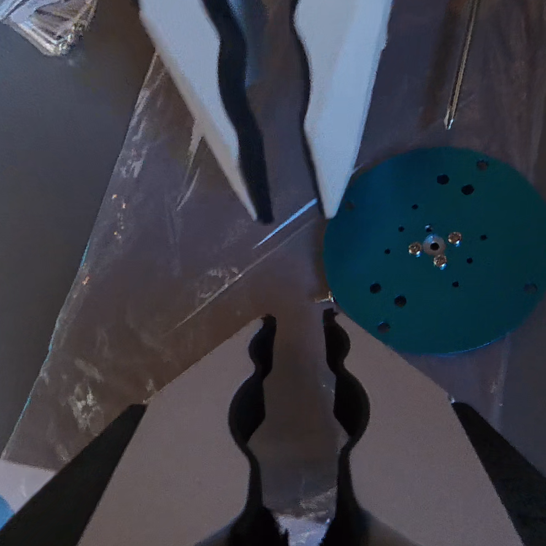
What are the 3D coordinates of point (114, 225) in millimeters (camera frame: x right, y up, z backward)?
(-67, 17, -206)

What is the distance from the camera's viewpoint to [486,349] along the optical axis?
14.6cm

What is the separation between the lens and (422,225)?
0.165 metres

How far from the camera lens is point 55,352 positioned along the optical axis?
0.188 meters

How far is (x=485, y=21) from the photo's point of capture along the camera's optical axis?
200mm

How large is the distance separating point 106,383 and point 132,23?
0.177 m

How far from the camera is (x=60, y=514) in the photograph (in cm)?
6.7

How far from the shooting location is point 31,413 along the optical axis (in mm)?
179

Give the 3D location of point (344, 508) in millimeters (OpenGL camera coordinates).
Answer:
(13, -42, -71)

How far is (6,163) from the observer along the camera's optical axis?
0.773ft

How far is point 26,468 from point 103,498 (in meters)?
0.127

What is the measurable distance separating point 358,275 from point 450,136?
0.068m

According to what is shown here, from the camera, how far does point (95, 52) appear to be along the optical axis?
0.817 feet

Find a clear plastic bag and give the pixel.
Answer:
[177, 288]

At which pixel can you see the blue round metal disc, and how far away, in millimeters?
(441, 251), 160 millimeters
